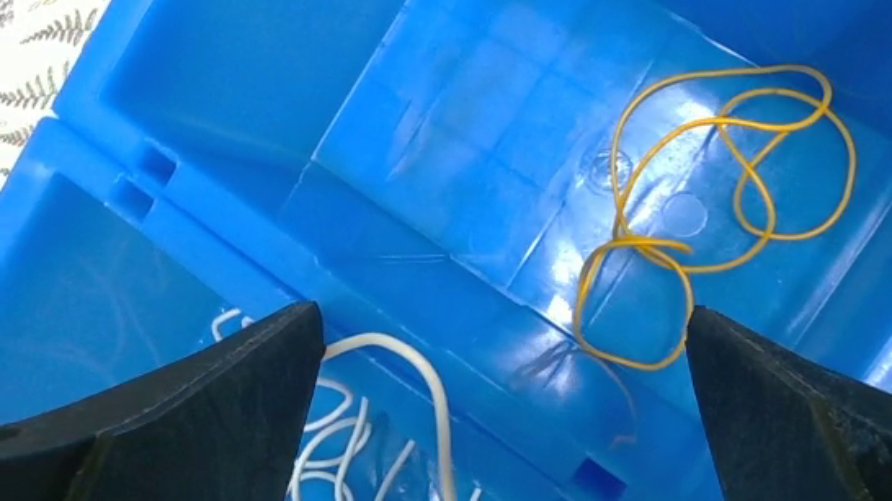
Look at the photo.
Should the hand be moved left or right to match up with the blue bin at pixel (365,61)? Left, that's it.
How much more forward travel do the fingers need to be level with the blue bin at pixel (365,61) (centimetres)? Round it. 15 cm or so.
